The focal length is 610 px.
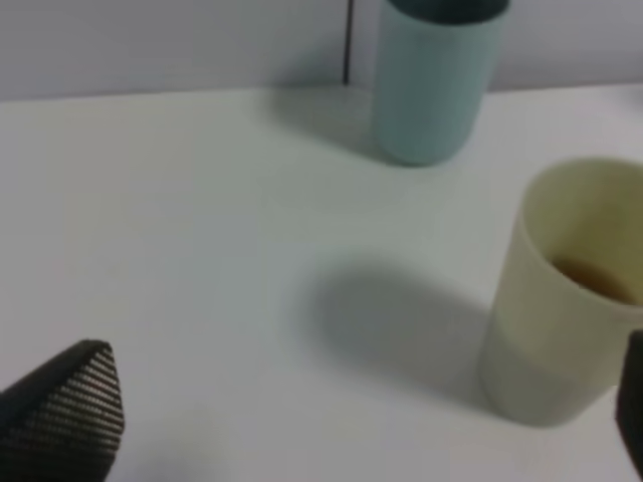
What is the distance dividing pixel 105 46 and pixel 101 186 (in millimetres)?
110

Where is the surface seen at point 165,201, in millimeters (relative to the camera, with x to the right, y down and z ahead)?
(-83, -19, 328)

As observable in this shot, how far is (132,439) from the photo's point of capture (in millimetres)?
227

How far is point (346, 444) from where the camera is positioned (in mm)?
230

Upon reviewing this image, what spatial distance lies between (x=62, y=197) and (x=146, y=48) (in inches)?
4.87

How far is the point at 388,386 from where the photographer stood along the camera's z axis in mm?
249

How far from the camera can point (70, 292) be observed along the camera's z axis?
0.278 metres

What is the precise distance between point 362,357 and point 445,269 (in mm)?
69

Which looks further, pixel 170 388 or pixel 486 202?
pixel 486 202

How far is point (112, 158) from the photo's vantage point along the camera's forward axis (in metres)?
0.354

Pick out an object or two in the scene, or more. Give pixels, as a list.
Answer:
- teal cup [437, 84]

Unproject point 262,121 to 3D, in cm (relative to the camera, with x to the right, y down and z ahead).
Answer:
(-3.7, -7.5, 39.1)

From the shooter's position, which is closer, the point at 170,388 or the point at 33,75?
the point at 170,388

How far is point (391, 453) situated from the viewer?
228mm

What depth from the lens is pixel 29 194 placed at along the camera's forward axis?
1.073ft

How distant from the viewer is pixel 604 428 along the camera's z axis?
24.0cm

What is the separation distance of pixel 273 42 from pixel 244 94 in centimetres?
3.9
